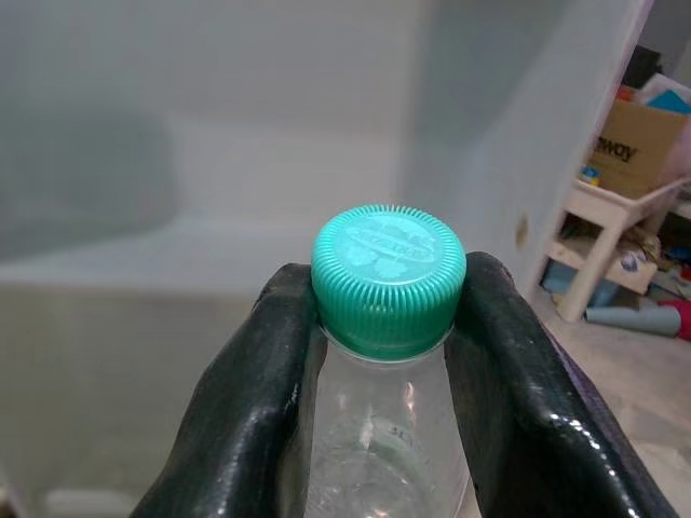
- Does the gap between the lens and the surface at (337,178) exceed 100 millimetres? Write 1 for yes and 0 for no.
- 1
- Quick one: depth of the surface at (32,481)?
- ~346 millimetres.
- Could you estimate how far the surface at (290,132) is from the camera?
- ~268 millimetres.
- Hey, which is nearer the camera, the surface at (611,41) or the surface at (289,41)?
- The surface at (611,41).
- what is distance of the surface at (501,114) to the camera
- ~244 millimetres.
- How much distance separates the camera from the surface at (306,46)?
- ~238 millimetres.
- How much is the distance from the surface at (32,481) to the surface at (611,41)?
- ~475 millimetres.
